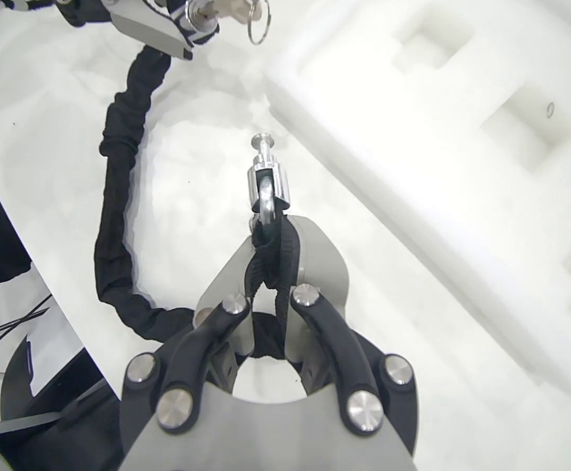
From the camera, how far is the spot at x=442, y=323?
The camera is separated from the spot at x=442, y=323 by 7.4 in.
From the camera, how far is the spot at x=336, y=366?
The camera is separated from the spot at x=336, y=366 by 2.6 in.
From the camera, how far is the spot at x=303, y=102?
The camera is separated from the spot at x=303, y=102 by 6.7 in.
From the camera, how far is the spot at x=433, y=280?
The camera is separated from the spot at x=433, y=280 by 7.5 in.
